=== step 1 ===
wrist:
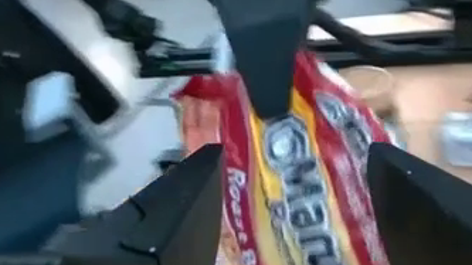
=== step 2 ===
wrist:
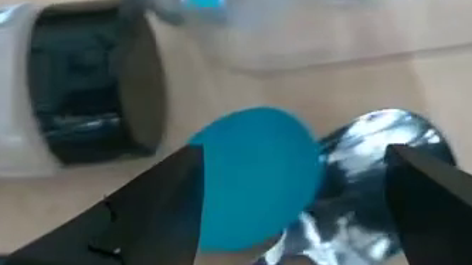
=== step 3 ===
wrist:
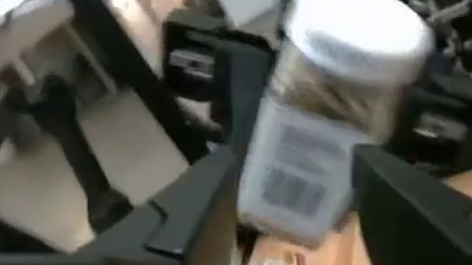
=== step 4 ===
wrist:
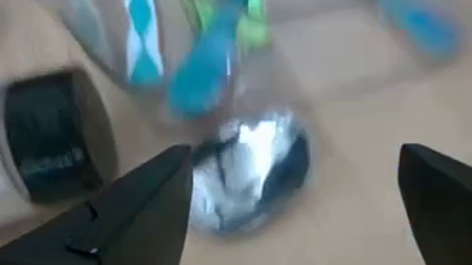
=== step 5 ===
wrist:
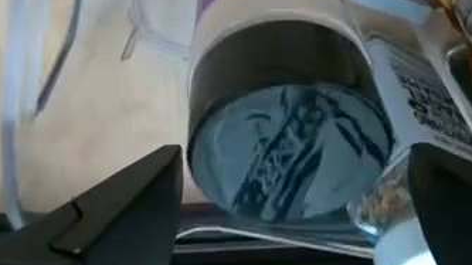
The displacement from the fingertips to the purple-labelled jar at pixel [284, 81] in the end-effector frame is 0.2 inches to the left, 1.0 inches up and 0.6 inches back.
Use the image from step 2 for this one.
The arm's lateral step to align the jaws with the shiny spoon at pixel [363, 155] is 0.8 inches to the right.
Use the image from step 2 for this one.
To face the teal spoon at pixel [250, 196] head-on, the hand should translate 0.4 inches to the left and 0.6 inches down.
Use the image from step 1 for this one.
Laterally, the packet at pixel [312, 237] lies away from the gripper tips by 0.4 inches to the right.
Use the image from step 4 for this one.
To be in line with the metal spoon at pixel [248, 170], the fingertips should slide 0.4 inches to the left.
